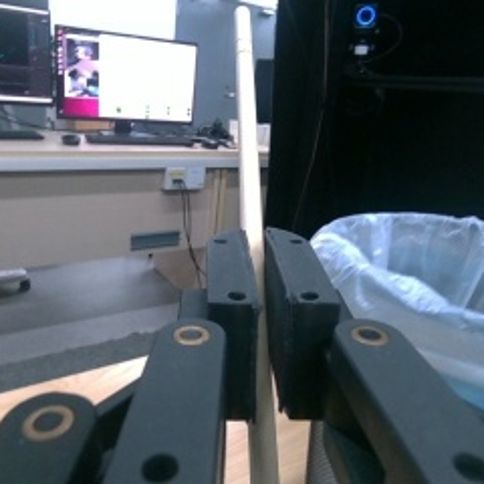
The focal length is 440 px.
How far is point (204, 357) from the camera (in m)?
0.065
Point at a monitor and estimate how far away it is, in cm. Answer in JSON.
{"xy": [126, 75], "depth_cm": 184.6}
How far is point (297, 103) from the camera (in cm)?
152.9
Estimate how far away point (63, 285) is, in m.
2.142
